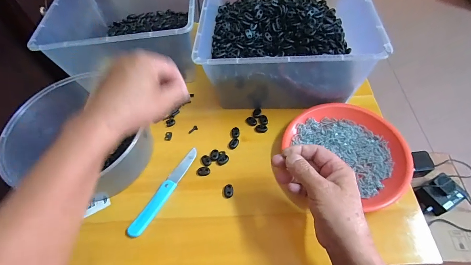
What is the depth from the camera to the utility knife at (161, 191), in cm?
43.5
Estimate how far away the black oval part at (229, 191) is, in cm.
42.8
